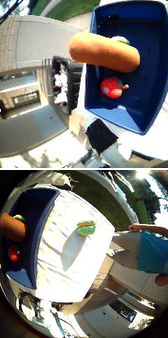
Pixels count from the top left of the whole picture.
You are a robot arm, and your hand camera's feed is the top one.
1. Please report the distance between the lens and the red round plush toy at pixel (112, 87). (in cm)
21.1 centimetres
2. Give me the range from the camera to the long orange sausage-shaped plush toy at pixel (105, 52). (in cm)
14.0 centimetres
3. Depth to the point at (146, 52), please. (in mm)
160 millimetres
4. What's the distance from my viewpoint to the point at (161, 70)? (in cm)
11.3 centimetres
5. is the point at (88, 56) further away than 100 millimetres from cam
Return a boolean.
True
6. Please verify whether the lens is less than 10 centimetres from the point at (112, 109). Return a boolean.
False
